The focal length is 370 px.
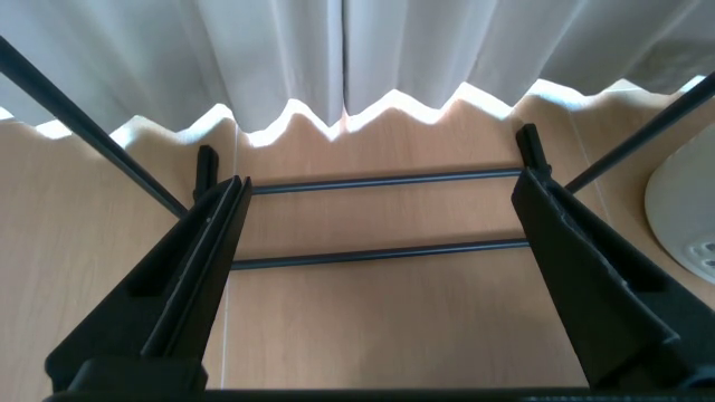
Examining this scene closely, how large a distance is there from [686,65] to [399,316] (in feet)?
2.83

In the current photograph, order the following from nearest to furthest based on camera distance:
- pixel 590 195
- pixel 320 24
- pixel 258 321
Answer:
pixel 320 24 < pixel 258 321 < pixel 590 195

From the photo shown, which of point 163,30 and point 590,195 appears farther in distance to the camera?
point 590,195

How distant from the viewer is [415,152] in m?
0.87

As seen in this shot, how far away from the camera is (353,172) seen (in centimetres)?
84.7

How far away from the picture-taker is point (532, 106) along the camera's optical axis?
92.4 centimetres

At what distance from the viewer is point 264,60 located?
707 millimetres

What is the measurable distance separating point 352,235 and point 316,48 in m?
0.38

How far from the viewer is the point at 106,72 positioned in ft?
2.42

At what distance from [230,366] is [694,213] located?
916 millimetres

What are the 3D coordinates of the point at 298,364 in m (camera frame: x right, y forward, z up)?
(-0.101, 0.683, -0.306)

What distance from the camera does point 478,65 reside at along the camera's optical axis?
829 mm

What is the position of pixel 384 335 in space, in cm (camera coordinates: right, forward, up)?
(6.2, 70.4, -25.9)

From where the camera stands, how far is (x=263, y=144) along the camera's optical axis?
0.88m

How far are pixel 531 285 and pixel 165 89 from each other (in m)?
0.86

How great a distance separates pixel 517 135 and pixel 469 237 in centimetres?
29.7

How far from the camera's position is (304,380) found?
26.39 inches

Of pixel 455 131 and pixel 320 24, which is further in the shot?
pixel 455 131

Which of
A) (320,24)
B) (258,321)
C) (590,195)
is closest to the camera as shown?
(320,24)

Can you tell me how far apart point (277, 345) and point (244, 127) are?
1.565 ft

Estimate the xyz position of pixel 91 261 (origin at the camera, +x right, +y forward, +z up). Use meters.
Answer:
(-0.552, 0.767, -0.128)

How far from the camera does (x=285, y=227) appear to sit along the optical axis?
2.597 ft

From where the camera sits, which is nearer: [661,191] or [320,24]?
[320,24]
